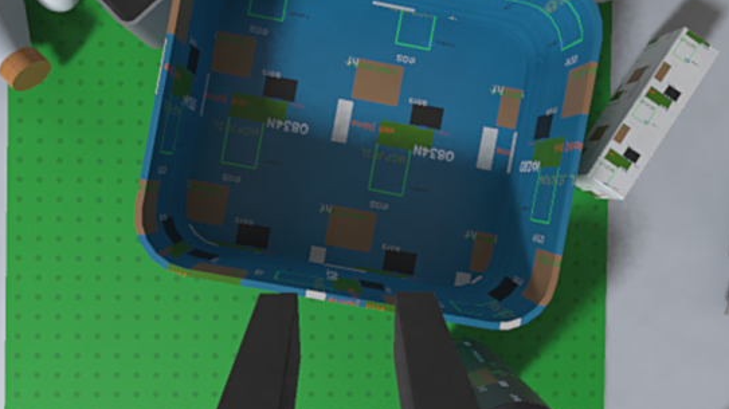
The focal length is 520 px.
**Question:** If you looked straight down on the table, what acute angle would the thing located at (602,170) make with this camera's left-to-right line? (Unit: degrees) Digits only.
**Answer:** 56

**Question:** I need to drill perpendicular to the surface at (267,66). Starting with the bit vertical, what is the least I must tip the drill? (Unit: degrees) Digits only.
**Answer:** 0

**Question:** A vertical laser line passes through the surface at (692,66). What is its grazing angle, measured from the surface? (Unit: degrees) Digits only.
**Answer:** 90

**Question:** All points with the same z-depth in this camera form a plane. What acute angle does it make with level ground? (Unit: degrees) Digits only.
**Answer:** 6

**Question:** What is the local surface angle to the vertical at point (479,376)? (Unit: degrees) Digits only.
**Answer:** 0

